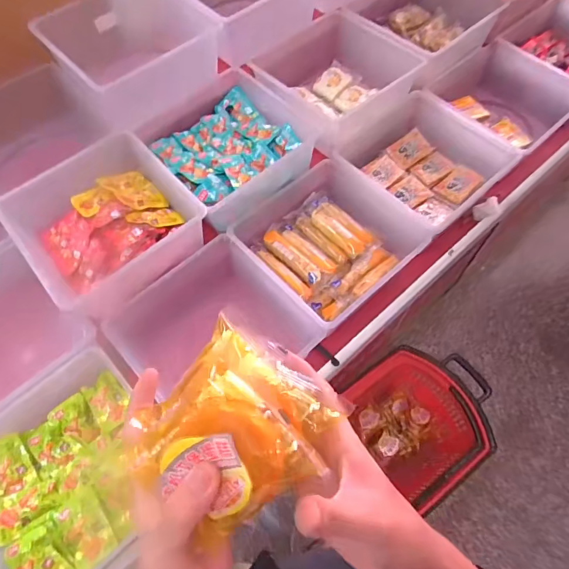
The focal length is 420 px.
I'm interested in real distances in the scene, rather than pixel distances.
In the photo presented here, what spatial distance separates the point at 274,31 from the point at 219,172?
0.371 m

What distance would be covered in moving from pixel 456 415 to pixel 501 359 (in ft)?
1.563

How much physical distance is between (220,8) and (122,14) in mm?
257

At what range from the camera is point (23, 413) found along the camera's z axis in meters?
0.727

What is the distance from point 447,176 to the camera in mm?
973

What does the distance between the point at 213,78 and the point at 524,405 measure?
1.470 meters

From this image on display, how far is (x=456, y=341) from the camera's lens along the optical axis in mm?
1578

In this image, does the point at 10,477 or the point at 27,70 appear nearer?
the point at 10,477

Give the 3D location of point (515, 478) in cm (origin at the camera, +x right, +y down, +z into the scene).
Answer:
(77.9, 65.6, 142.3)

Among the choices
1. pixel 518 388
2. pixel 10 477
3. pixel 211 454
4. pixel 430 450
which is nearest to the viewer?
pixel 211 454

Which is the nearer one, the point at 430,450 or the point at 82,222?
the point at 82,222

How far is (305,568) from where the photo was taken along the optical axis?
50.1cm

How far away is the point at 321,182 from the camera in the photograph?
938mm

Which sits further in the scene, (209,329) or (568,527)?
(568,527)

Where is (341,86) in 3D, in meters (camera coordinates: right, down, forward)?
(0.141, -0.490, 1.043)

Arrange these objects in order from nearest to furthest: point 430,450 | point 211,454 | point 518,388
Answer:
point 211,454, point 430,450, point 518,388

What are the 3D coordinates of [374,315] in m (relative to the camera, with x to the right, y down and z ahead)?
(0.187, 0.065, 0.873)

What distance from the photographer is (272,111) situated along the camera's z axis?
92.5 centimetres

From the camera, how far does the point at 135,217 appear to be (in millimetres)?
833

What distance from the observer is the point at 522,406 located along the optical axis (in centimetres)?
150.7

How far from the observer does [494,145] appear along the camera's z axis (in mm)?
933

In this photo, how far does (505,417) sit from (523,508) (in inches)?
11.29

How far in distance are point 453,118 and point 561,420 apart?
3.906 ft
